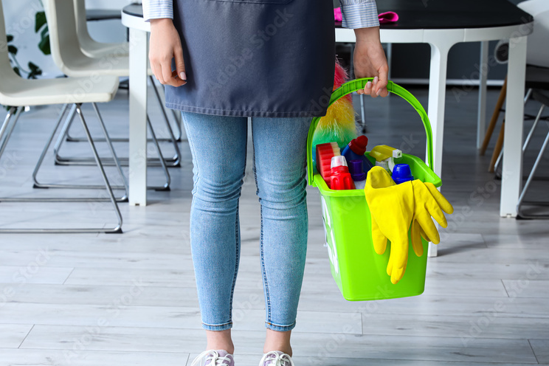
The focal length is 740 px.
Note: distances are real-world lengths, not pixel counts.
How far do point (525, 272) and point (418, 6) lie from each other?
1.08 meters

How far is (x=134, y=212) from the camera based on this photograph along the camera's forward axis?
2713 mm

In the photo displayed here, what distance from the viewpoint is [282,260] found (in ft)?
4.76

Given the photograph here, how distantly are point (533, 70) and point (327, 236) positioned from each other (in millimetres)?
1974

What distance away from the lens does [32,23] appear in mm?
5312

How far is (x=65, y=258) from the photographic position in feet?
7.44

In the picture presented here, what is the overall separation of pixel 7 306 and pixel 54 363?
0.36 meters

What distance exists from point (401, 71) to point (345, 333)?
3.91 metres

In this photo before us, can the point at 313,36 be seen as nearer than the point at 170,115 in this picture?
Yes

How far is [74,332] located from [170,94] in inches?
29.1

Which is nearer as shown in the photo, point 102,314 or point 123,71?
point 102,314

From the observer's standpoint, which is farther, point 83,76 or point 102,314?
point 83,76

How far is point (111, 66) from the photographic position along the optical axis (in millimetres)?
3017

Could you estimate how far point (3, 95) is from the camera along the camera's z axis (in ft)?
7.81

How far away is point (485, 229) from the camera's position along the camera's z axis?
2548 mm

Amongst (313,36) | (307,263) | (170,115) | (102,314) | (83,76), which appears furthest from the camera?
(170,115)

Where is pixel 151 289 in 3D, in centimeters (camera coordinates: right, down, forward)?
(-34, 30, 205)

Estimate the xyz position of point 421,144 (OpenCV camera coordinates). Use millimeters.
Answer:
(739, -194, 3680)

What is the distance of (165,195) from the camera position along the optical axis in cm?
292

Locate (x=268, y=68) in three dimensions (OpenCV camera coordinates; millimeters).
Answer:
(-11, -201, 1304)

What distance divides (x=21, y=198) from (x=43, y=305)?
1.00m

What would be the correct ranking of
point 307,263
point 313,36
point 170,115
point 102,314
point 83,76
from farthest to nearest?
point 170,115, point 83,76, point 307,263, point 102,314, point 313,36

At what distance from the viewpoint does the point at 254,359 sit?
1.68 metres
